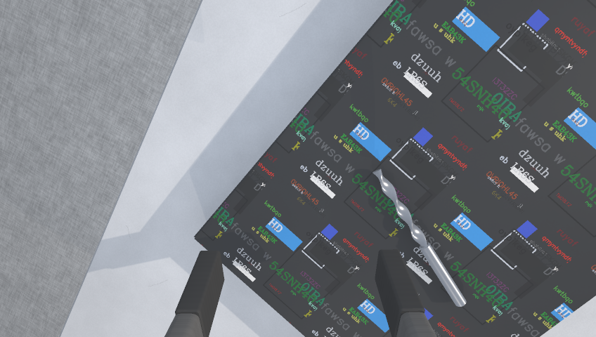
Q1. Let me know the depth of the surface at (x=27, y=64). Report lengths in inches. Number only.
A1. 37

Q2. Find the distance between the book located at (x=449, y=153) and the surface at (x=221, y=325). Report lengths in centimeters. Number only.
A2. 17

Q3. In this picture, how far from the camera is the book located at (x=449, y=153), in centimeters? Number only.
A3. 14

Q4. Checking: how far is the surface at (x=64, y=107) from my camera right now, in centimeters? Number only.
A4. 94

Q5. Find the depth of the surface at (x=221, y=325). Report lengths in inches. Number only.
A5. 8

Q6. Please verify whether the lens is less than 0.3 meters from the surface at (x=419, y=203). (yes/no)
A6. yes

